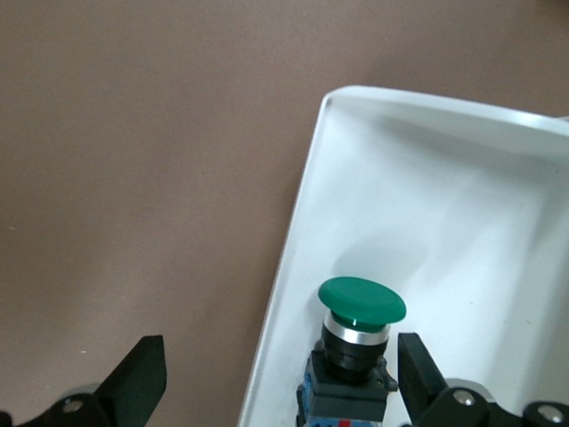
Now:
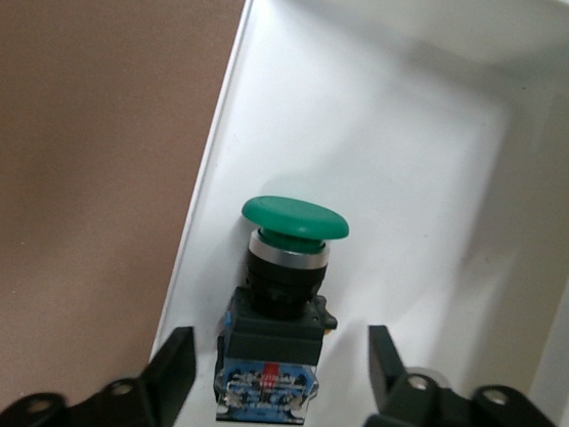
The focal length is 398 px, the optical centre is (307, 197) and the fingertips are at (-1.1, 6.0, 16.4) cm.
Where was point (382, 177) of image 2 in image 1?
[431, 256]
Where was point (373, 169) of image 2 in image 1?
[423, 249]
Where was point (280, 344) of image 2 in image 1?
[352, 405]
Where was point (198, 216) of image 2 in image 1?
[280, 295]
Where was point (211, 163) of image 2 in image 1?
[290, 251]
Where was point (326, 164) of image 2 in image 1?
[383, 247]
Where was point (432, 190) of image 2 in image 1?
[476, 265]
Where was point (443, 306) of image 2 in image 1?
[489, 363]
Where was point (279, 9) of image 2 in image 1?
[344, 124]
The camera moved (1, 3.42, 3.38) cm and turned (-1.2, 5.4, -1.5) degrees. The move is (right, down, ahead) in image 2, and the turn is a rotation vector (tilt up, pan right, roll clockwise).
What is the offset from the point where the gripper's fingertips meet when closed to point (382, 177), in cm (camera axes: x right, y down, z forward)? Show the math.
In image 1: (431, 256)
Lens distortion: small
Without the rotation = (431, 256) rotated by (1.2, -5.4, 1.5) degrees = (389, 249)
Shift in y = 249 - 177 = 72 px
Pixels from centre = 249 - 197 = 52 px
Depth = (focal length · move down - pixels from centre · move ahead) / shift = (398 · 3.42 - 52 · 3.38) / 72 = (1361.16 - 175.76) / 72 = 1185.4 / 72 = 16.5 cm
Right of the camera = (x - centre x) · depth / focal length = (382 - 307) · 16.5 / 398 = 3.1 cm
Down from the camera = (y - centre y) · depth / focal length = (177 - 197) · 16.5 / 398 = -0.8 cm
From the fingertips = (right, down, depth) - fingertips = (3.1, -0.8, 16.5) - (-1.1, 6.0, 16.4) = (4.2, -6.8, 0.1) cm
Between the fingers? no
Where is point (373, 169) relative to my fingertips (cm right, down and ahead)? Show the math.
In image 1: (423, 249)
Lens distortion: small
Without the rotation = (423, 249) rotated by (1.2, -5.4, 1.5) degrees = (382, 242)
Shift in y = 242 - 169 = 73 px
Pixels from centre = 242 - 197 = 45 px
Depth = (focal length · move down - pixels from centre · move ahead) / shift = (398 · 3.42 - 45 · 3.38) / 73 = (1361.16 - 152.1) / 73 = 1209.06 / 73 = 16.6 cm
Right of the camera = (x - centre x) · depth / focal length = (373 - 307) · 16.6 / 398 = 2.8 cm
Down from the camera = (y - centre y) · depth / focal length = (169 - 197) · 16.6 / 398 = -1.2 cm
From the fingertips = (right, down, depth) - fingertips = (2.8, -1.2, 16.6) - (-1.1, 6.0, 16.4) = (3.9, -7.2, 0.2) cm
Between the fingers? no
